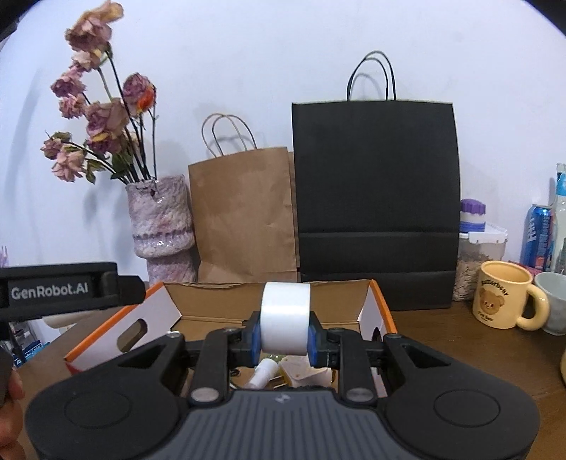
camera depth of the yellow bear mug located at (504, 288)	0.271 m
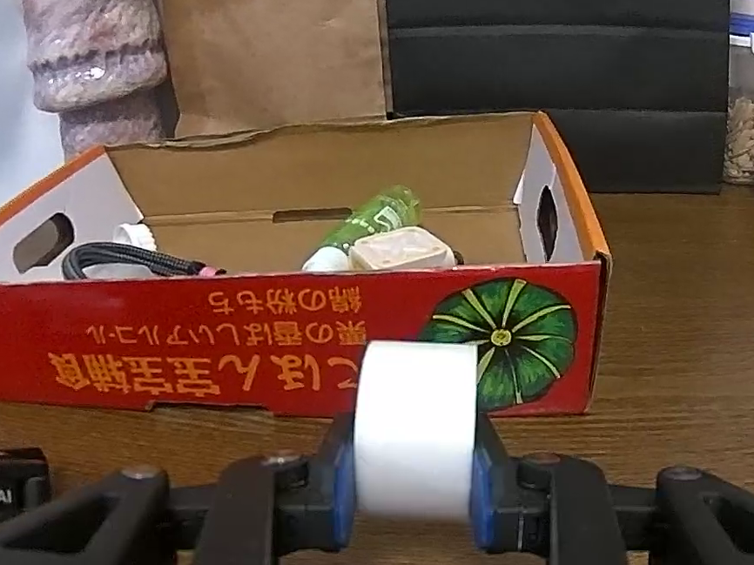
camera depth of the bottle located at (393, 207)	0.391 m
